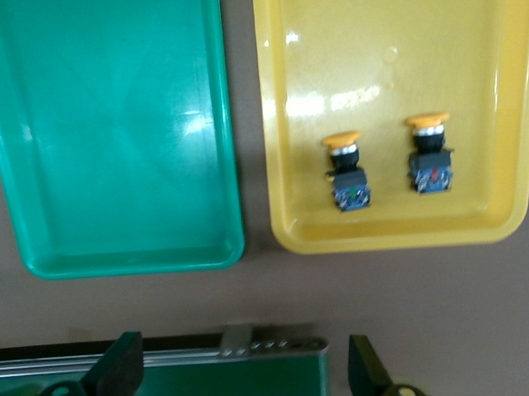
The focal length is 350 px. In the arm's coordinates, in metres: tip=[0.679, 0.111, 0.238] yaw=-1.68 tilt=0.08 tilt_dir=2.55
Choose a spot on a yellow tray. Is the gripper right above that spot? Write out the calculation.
Yellow tray: at (362, 64)
Going straight down, the gripper lands at: (268, 228)
Offset right in the image ~ 0.098 m
Offset up in the image ~ 0.174 m
Image right, in the arm's axes = (cos(yaw), sin(yaw)) = (cos(-1.68), sin(-1.68)) = (-0.109, -0.994)
Image up, in the arm's axes = (-sin(yaw), cos(yaw)) = (0.994, -0.109)
Move = offset right * image right + offset up * image up = 0.098 * (-0.109, -0.994) + 0.174 * (0.994, -0.109) = (0.162, -0.116) m
New position = tip + move = (0.679, 0.111) + (0.162, -0.116) = (0.841, -0.005) m
Distance to move = sqrt(0.162**2 + (-0.116)**2) = 0.199 m
Lined up (within 0.02 m)? 0.199 >= 0.02, so no
